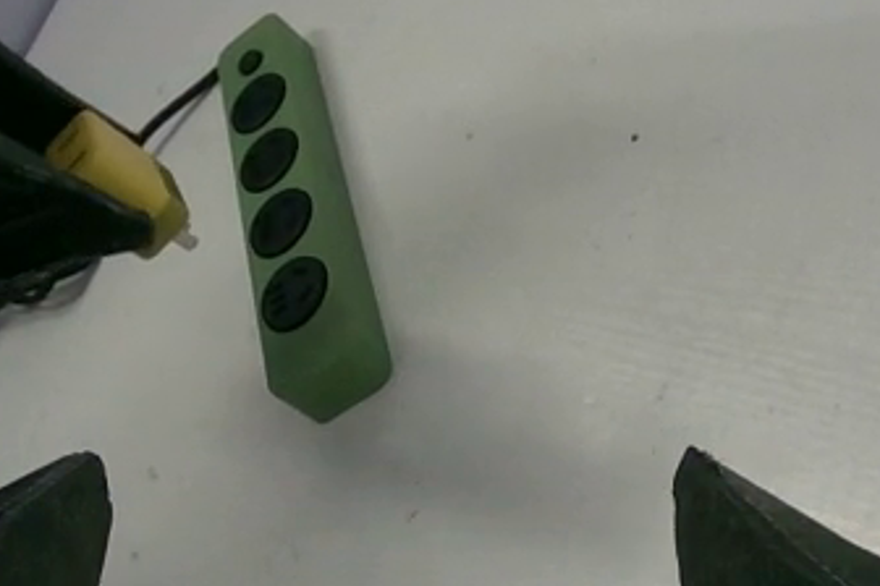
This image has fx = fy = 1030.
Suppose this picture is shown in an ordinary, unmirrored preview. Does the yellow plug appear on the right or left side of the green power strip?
Left
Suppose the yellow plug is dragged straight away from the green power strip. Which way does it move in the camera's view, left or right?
Left
